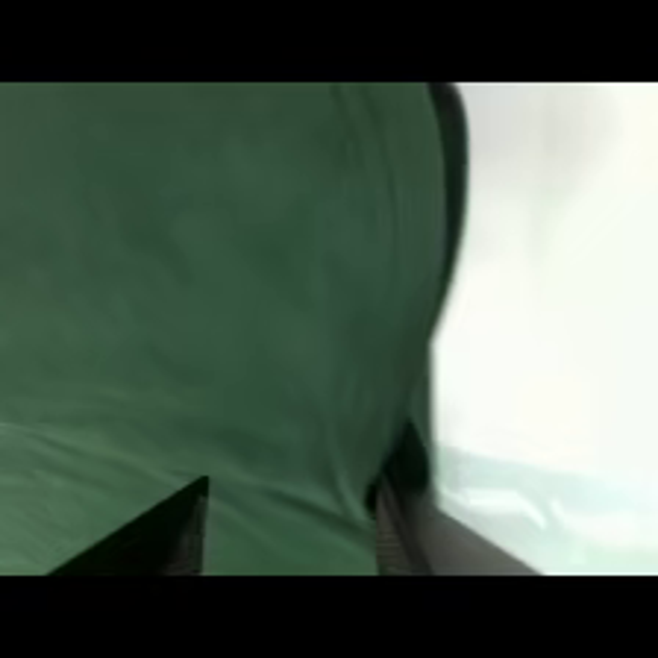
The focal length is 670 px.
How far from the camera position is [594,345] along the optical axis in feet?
0.592

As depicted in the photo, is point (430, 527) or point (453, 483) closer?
point (430, 527)

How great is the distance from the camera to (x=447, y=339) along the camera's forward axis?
0.649ft

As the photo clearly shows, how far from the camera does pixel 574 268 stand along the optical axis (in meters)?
0.171

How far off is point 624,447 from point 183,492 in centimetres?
12.6

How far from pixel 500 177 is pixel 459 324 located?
0.044m

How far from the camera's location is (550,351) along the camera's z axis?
186 millimetres

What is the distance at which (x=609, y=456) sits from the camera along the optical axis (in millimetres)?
197

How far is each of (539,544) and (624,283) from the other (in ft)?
0.325

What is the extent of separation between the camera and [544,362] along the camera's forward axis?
0.189m

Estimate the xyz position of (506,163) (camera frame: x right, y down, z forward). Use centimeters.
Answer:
(5.4, -4.9, 16.5)

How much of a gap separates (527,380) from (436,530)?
0.207 feet

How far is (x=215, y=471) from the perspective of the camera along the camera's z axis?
0.276 m

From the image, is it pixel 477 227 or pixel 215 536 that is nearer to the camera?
pixel 477 227

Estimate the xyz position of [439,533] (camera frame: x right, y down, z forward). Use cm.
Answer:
(3.5, 3.8, 15.2)

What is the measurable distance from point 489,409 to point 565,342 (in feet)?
0.107

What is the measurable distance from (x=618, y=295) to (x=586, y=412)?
0.038 meters

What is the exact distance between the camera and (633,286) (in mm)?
168

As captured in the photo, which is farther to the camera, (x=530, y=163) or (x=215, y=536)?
(x=215, y=536)

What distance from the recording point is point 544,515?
218 mm

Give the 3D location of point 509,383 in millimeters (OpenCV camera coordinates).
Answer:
(66, 5, 197)
